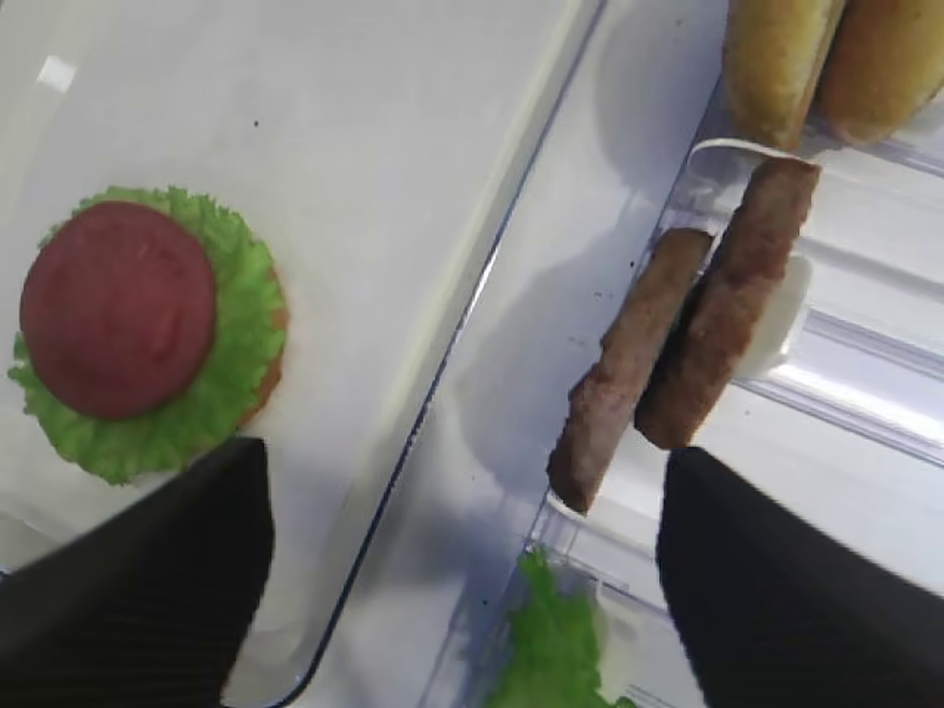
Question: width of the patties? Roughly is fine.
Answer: About 18 mm, judging by the image.

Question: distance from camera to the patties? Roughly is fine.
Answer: It's roughly 178 mm from the lens.

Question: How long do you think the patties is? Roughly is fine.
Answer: Roughly 83 mm.

